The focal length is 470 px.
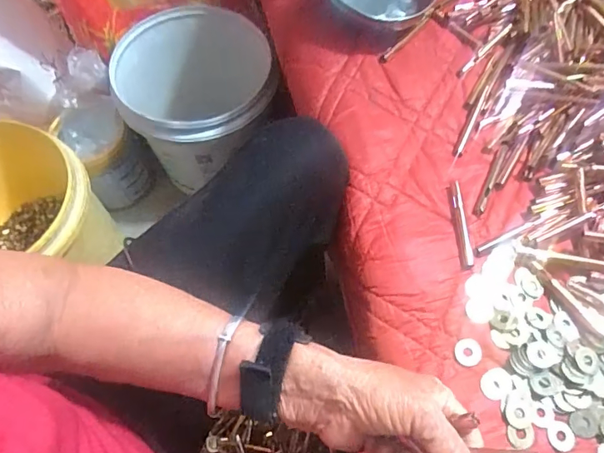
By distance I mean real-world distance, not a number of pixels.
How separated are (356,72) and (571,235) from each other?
0.939ft

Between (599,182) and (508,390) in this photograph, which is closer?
(508,390)

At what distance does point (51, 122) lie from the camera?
36.45 inches

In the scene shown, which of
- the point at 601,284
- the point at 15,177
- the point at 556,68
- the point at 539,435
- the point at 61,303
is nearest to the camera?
the point at 61,303

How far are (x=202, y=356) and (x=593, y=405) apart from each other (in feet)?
1.03

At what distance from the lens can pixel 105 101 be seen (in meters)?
0.89

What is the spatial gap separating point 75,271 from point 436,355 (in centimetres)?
29.0

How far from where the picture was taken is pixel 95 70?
860 millimetres

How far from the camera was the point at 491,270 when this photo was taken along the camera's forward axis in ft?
1.39

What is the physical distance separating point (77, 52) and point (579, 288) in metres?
0.86

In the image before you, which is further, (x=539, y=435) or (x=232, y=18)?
(x=232, y=18)

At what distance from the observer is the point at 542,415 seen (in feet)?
1.21

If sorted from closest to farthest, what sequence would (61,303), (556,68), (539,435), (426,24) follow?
(61,303) → (539,435) → (556,68) → (426,24)

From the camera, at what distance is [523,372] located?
0.38 metres

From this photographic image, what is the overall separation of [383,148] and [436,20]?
21.1cm

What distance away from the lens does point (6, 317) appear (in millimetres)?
286

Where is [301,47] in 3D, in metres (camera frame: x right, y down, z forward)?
(0.000, -0.219, 0.568)

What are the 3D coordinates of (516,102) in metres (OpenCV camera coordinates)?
(0.239, -0.138, 0.499)

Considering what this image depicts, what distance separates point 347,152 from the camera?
18.80 inches

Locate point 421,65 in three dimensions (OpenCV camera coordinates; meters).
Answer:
(0.141, -0.190, 0.537)

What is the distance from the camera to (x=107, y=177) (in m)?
0.90

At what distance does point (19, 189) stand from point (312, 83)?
623 millimetres

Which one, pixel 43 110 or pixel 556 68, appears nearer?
pixel 556 68
